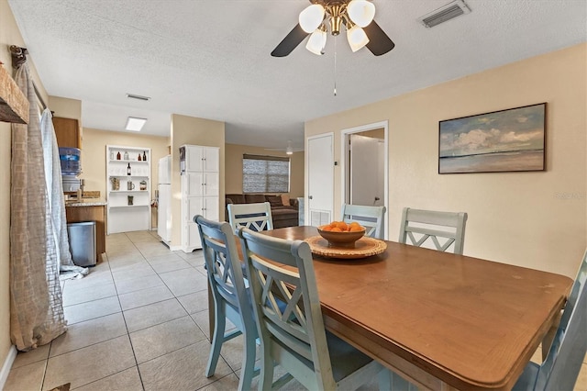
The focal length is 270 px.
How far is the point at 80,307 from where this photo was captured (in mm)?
2518

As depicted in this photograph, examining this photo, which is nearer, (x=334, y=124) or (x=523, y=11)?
(x=523, y=11)

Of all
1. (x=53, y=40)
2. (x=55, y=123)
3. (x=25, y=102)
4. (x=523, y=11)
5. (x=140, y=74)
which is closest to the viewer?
(x=25, y=102)

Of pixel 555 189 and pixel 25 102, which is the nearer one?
pixel 25 102

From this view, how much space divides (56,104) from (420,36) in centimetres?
460

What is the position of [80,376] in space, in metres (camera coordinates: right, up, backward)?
(-1.31, -1.11, -1.63)

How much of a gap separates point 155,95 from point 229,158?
4153 millimetres

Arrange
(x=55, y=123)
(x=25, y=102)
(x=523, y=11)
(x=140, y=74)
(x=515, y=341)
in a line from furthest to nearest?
(x=55, y=123)
(x=140, y=74)
(x=523, y=11)
(x=25, y=102)
(x=515, y=341)

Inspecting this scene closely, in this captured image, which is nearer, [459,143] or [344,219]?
[344,219]

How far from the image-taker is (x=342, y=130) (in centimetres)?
442

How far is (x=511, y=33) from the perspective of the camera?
2.12 meters

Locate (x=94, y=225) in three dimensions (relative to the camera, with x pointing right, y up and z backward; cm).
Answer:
(-286, -43, -383)

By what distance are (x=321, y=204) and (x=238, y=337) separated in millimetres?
3046

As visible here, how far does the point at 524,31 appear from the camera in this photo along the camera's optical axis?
209cm

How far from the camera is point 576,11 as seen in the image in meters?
1.84

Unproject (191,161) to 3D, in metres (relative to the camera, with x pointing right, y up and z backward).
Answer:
(-1.72, 0.56, -4.46)

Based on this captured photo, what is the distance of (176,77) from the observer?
3.00m

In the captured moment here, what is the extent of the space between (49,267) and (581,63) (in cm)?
462

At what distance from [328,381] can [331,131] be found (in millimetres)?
4129

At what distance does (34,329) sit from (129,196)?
16.4ft

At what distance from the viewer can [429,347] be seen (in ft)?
2.17

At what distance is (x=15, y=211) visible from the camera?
1.78 m

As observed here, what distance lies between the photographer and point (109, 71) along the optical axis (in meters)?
2.84
